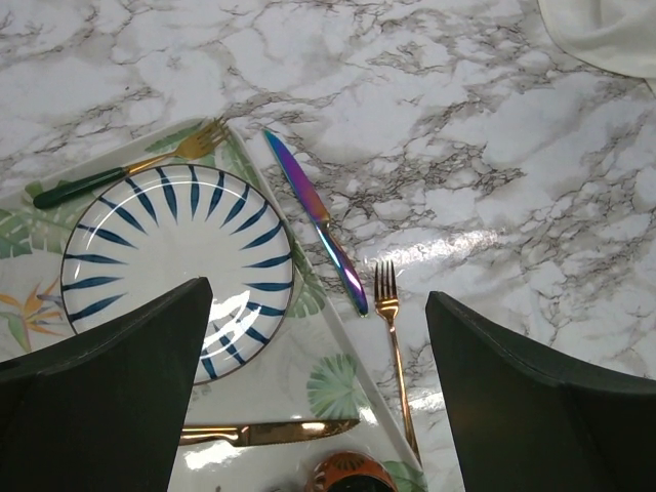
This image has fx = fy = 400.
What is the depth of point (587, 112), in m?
0.482
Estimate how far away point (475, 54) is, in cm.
47.1
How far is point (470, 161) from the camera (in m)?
0.449
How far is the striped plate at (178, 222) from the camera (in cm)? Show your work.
True size ≈ 20.2 cm
Edge pixels: (79, 221), (286, 309)
Size in the image = √((286 − 79)² + (309 − 221)²) = 225 px
Depth = focal length × true size / size in the image = 400 × 20.2 / 225 = 35.9 cm
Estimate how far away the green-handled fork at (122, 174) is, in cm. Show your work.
True size ≈ 18.8 cm
Edge pixels: (41, 209), (228, 130)
Size in the image = √((228 − 41)² + (209 − 130)²) = 203 px
Depth = focal length × true size / size in the image = 400 × 18.8 / 203 = 37.0 cm
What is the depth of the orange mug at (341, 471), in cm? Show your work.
True size ≈ 6.3 cm
Edge pixels: (313, 471), (386, 471)
Size in the image = 386 − 313 = 73 px
Depth = focal length × true size / size in the image = 400 × 6.3 / 73 = 34.5 cm
